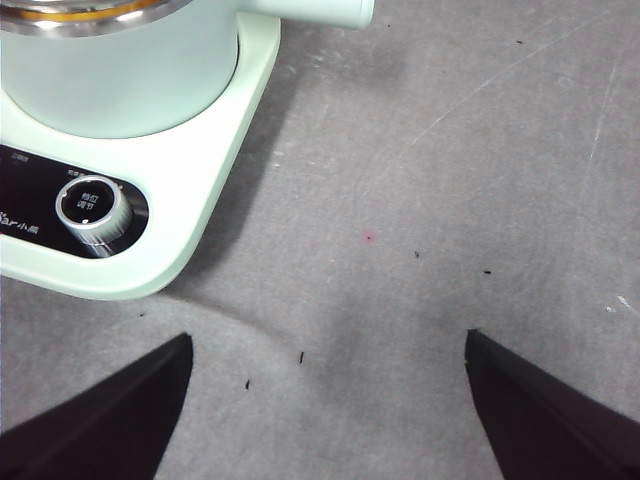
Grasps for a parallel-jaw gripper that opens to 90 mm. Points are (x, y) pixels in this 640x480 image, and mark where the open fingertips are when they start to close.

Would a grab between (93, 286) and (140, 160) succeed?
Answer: No

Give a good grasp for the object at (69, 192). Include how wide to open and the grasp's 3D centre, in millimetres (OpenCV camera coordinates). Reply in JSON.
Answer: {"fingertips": [[32, 221], [166, 207]], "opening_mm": 69, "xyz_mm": [-125, -13, 250]}

